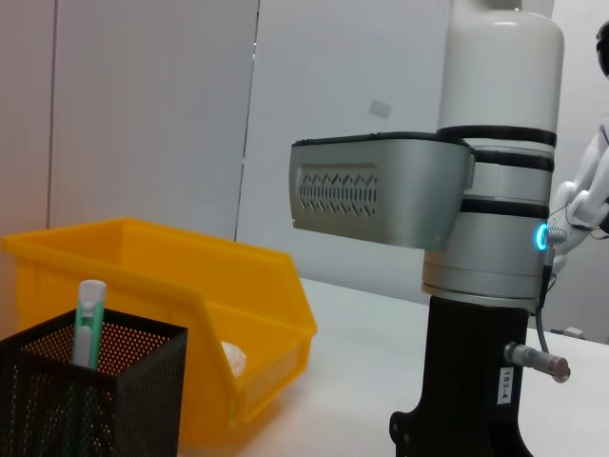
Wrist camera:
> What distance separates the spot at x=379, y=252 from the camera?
33.5 inches.
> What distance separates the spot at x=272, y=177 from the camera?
34.4 inches.
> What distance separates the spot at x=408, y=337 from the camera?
26.7 inches.
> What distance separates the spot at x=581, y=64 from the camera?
91.4 inches.
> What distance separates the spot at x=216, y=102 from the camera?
30.1 inches.
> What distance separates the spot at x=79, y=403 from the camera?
11.2 inches.
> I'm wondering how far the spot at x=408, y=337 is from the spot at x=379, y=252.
7.8 inches.
